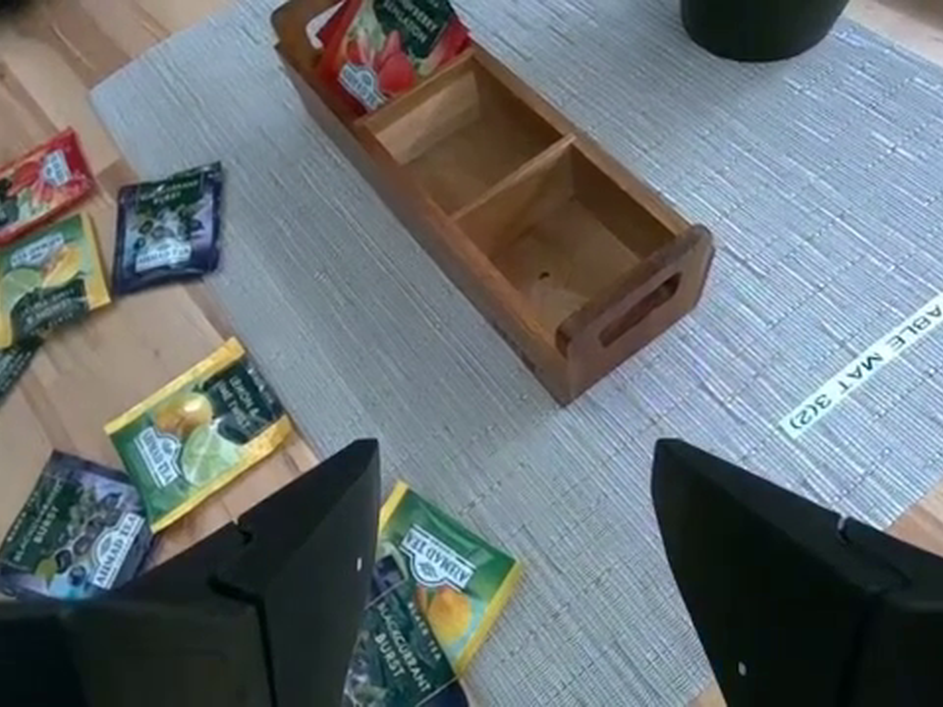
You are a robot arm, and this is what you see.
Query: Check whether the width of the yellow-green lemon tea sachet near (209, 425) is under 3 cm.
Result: no
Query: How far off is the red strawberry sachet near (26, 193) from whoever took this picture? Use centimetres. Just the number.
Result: 38.7
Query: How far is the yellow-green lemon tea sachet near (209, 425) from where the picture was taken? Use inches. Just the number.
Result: 11.8
